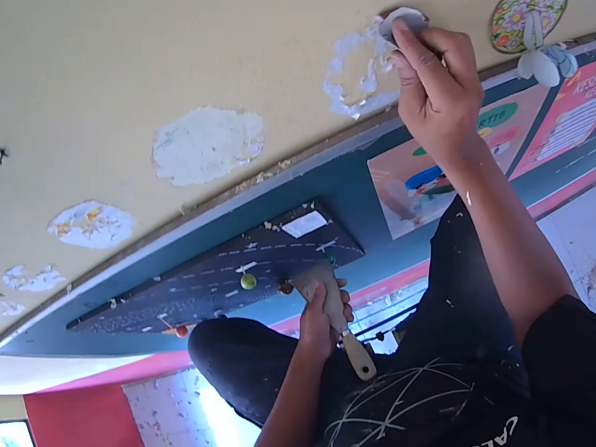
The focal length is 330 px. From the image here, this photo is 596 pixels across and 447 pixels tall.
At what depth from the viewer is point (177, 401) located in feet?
8.97

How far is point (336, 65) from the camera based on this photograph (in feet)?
0.81

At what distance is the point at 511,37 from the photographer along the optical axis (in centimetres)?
25.3

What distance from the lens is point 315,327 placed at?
496mm

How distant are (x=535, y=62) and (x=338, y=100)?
21.5 centimetres

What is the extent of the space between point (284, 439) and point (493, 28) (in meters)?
0.56

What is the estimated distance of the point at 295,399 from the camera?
1.453ft

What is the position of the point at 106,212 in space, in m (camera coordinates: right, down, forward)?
(-0.205, -0.012, 0.313)

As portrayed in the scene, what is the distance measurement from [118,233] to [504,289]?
1.483ft

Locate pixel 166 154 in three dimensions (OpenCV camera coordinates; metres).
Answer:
(-0.119, -0.061, 0.278)

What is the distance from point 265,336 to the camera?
2.183 feet

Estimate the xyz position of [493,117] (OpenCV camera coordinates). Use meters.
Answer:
(0.266, -0.148, 0.380)

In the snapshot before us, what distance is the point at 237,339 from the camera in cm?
63.8

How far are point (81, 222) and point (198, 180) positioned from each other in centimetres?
14.4

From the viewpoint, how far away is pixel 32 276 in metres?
0.36

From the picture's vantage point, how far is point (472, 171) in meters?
0.28
